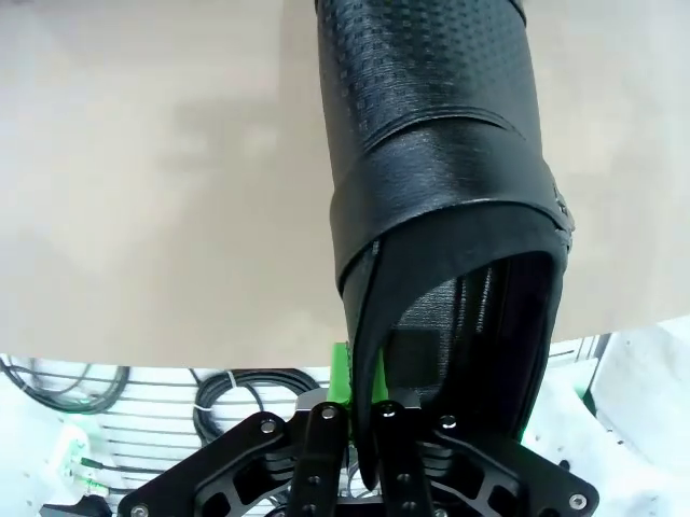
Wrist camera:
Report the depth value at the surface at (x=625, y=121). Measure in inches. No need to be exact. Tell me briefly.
Estimated at 11 inches.

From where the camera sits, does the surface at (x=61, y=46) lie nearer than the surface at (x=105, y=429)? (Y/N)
Y

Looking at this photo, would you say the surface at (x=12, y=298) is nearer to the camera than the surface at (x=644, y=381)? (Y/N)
Y

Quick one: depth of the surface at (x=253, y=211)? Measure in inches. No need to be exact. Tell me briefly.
It's about 10 inches away.

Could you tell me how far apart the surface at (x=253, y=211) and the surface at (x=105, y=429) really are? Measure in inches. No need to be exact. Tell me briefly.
Estimated: 18 inches.

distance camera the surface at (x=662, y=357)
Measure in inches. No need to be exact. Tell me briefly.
Depth: 48 inches.

